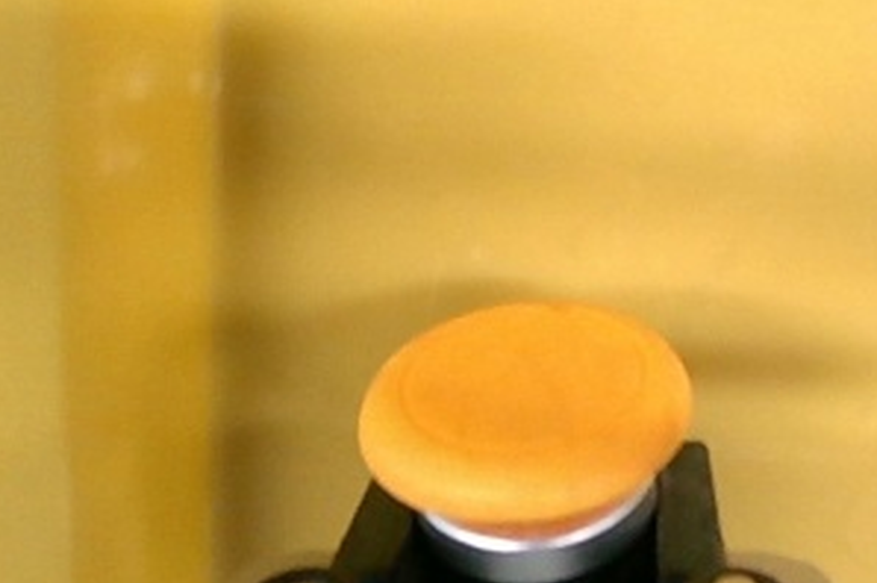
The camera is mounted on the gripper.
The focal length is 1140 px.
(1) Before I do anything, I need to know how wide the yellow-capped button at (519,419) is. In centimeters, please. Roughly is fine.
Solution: My estimate is 4 cm.
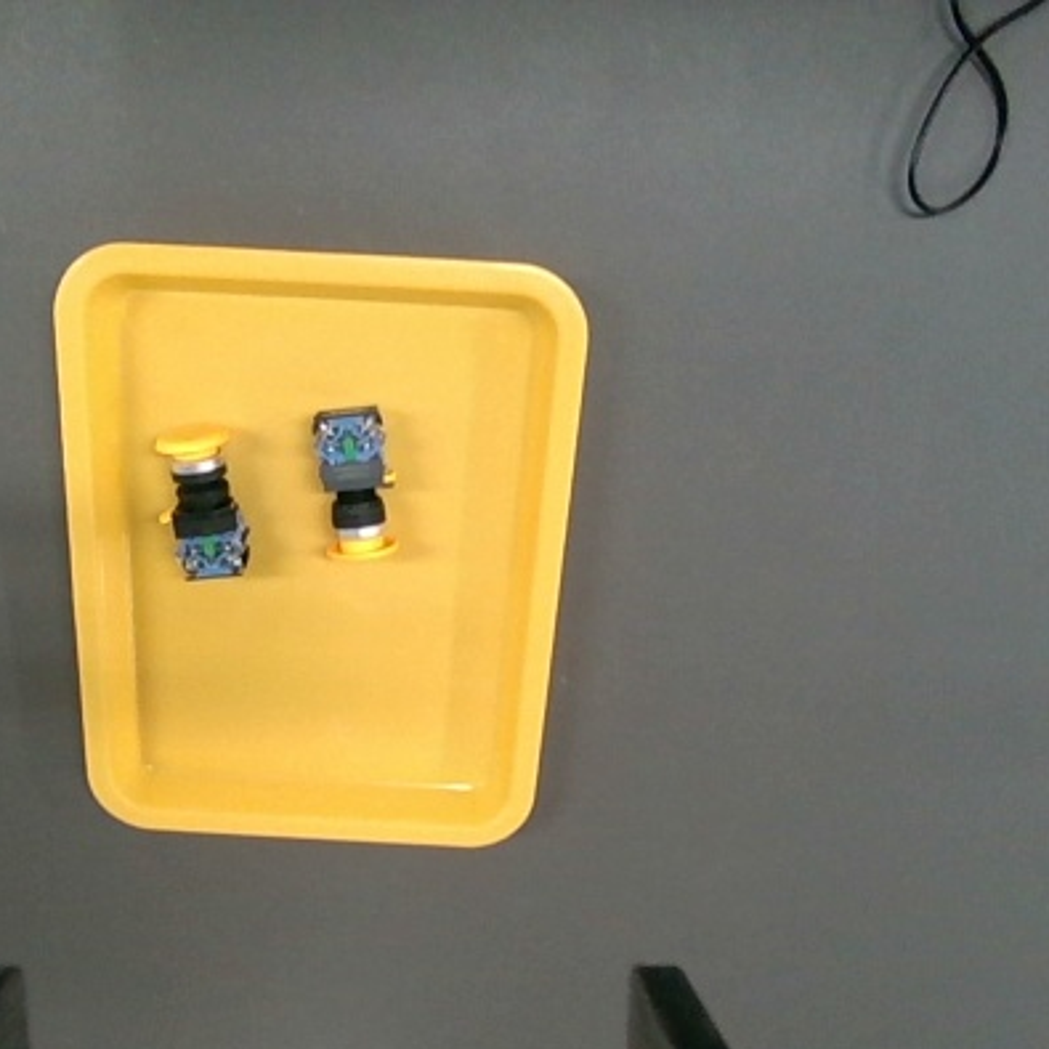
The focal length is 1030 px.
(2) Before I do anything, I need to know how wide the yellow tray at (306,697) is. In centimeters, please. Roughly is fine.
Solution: My estimate is 27 cm.
